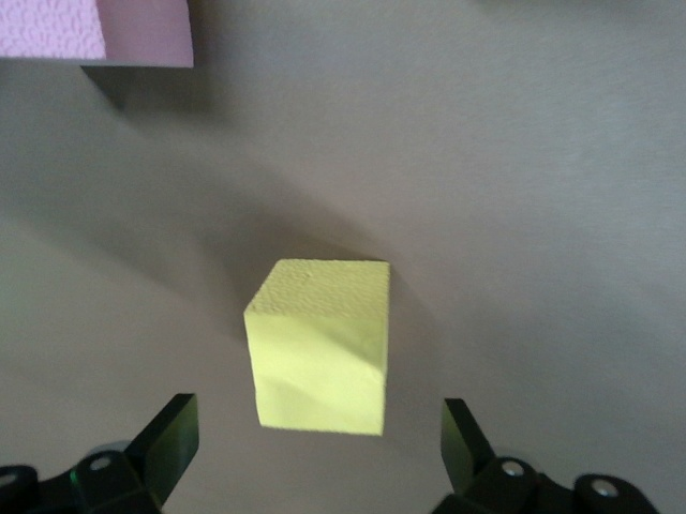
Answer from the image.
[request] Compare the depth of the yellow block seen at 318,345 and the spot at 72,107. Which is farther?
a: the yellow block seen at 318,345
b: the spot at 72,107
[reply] b
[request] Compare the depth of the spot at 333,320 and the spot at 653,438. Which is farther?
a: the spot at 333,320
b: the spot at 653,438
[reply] b
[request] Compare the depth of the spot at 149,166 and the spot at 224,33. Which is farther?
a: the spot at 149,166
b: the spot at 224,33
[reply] a
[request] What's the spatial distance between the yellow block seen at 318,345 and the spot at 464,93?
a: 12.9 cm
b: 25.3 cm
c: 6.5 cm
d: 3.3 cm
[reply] a
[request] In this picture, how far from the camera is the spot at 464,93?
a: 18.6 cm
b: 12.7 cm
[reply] a
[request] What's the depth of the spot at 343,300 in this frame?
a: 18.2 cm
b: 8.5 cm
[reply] a
